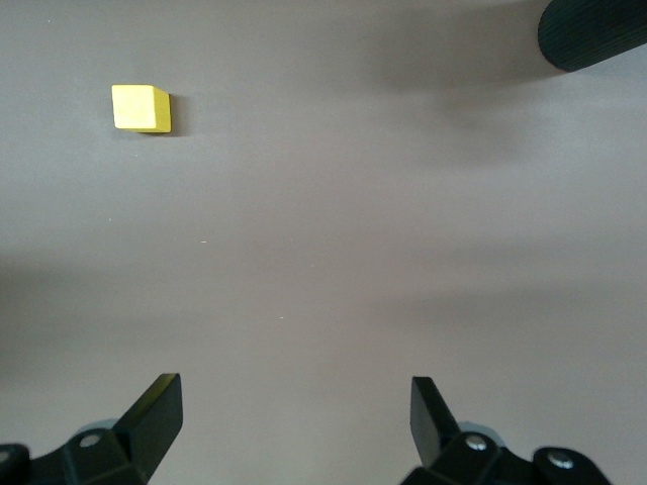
Query: how far away is the black cylinder seen at (596,30) from the camera in this shot
[inches]
Result: Somewhere near 15.5 in.
Query: Judging from the image, how far is the yellow block seen at (141,108) from pixel (545,96), in inches?
Result: It's about 19.9 in.
Query: is the yellow block seen at (141,108) more distant from the lens than pixel (318,433)
Yes or no?
Result: no
Query: What's the distance between the black cylinder seen at (596,30) and pixel (215,37), in inches?
Result: 16.8 in
Query: What is the true 3D distance from pixel (318,433) to pixel (281,116), in inches?
Result: 18.4 in or so.
Query: Depth comparison between pixel (215,37) and pixel (631,44): which is farther?
Result: My answer is pixel (215,37).
